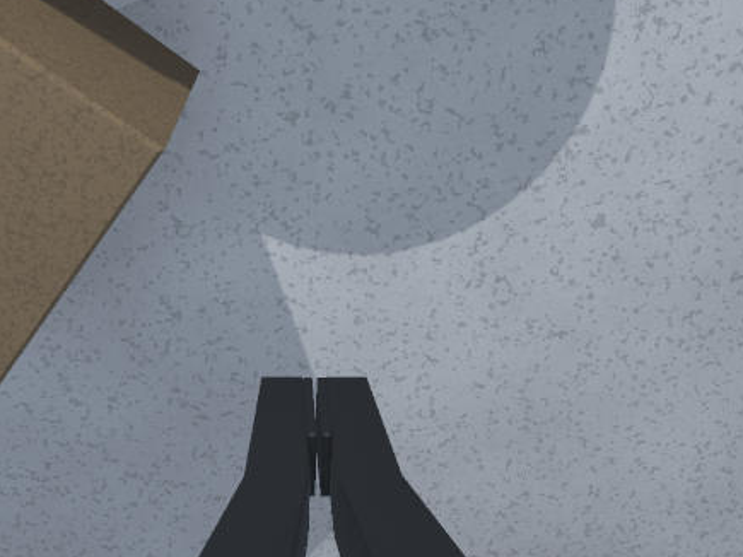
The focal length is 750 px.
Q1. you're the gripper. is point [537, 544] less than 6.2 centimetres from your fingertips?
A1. No

